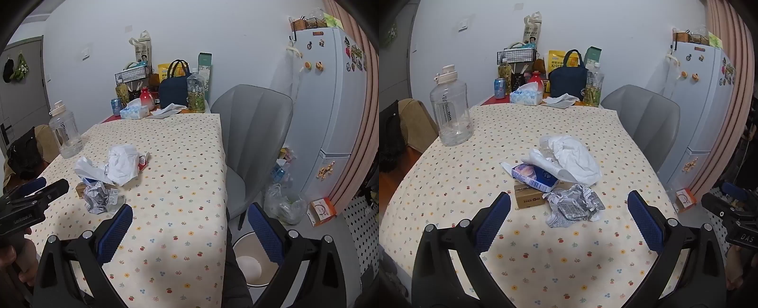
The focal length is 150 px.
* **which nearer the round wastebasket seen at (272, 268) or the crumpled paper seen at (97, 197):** The crumpled paper.
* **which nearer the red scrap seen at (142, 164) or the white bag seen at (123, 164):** The white bag.
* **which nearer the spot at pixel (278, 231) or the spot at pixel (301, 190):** The spot at pixel (278, 231).
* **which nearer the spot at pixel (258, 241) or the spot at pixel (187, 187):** The spot at pixel (187, 187).
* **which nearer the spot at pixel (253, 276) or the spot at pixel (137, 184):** The spot at pixel (137, 184).
